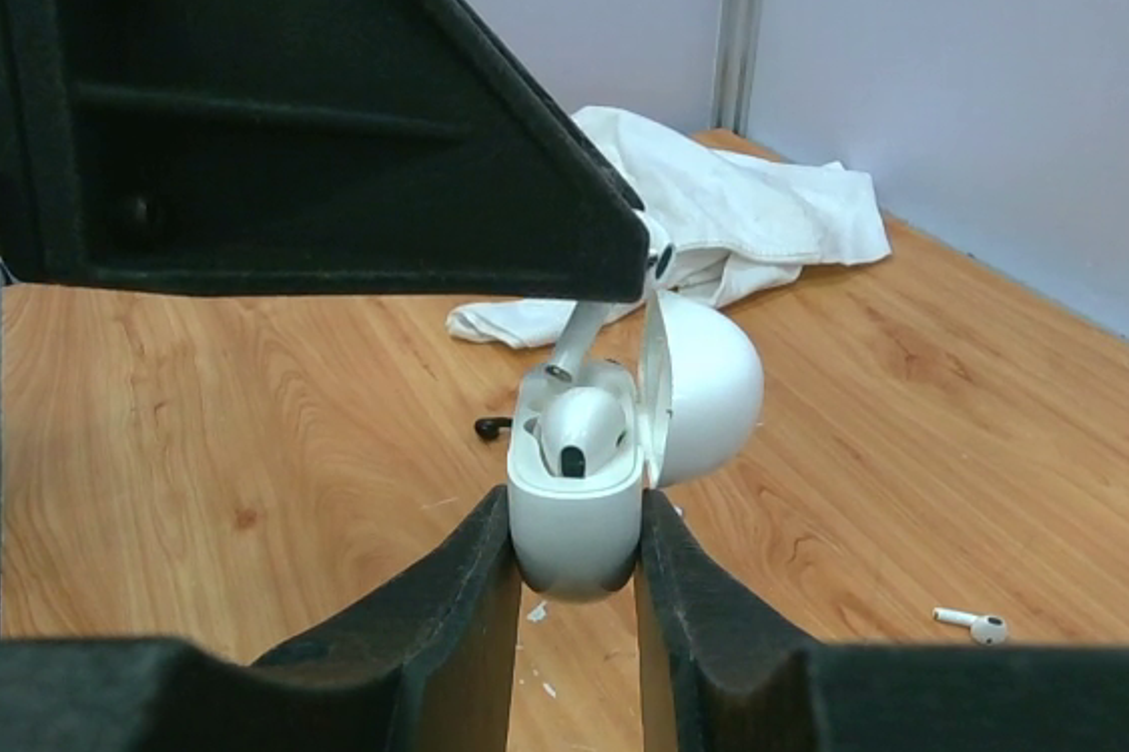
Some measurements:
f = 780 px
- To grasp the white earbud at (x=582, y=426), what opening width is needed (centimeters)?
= 1.3
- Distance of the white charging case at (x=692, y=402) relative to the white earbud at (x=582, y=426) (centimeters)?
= 1.7
